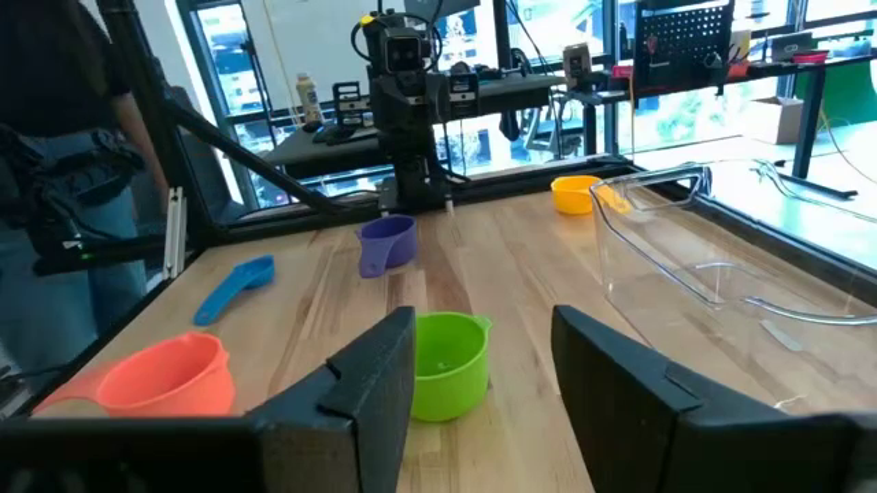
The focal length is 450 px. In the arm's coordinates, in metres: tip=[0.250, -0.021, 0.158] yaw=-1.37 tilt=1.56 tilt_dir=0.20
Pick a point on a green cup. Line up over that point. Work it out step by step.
Green cup: at (452, 333)
Where the gripper would land: below the picture
Gap right in the picture ~ -0.025 m
Gap up in the picture ~ 0.210 m
Picture right, in the arm's axes = (cos(yaw), sin(yaw)) = (cos(-1.37), sin(-1.37)) = (0.199, -0.980)
Picture up, in the arm's axes = (-sin(yaw), cos(yaw)) = (0.980, 0.199)
Move = gap right * picture right + gap up * picture up = -0.025 * (0.199, -0.980) + 0.210 * (0.980, 0.199) = (0.201, 0.066) m
New position = tip + move = (0.250, -0.021) + (0.201, 0.066) = (0.451, 0.045) m
Length of the move = sqrt(0.201**2 + 0.066**2) = 0.212 m
Lined up to begin with (within 0.02 m)? 0.212 >= 0.02, so no
